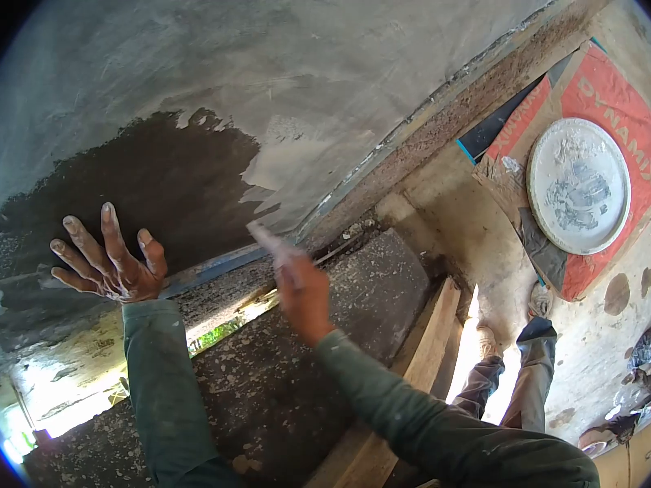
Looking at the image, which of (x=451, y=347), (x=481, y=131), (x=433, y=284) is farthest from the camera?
(x=433, y=284)

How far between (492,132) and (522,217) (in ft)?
0.65

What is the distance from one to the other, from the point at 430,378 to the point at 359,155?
527 millimetres

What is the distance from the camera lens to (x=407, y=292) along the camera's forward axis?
0.79 meters

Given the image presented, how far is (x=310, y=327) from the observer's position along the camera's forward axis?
350 millimetres

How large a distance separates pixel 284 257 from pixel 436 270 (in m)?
0.76

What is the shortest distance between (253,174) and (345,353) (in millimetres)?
274

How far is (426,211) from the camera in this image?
0.91 m

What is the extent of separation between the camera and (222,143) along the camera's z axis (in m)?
0.20

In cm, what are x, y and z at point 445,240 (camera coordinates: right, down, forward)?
(46.4, -1.6, 90.0)

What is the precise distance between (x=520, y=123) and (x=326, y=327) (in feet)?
1.80

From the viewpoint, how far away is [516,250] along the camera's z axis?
2.435 feet

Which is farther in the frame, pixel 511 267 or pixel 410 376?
pixel 511 267

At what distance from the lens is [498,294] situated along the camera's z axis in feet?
2.66

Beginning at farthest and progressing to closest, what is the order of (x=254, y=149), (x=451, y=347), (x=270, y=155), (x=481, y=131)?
(x=451, y=347) > (x=481, y=131) > (x=270, y=155) > (x=254, y=149)

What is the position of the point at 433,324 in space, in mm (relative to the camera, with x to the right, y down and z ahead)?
(301, 227, 635)

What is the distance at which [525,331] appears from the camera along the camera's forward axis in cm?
66.6

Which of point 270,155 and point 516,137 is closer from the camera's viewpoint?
point 270,155

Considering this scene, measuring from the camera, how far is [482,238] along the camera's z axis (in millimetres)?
806

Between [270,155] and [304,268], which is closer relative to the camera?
[270,155]

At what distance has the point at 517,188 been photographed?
412mm

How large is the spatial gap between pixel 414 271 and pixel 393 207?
271 millimetres

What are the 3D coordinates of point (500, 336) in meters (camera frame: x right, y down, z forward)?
(0.742, 0.395, 0.827)
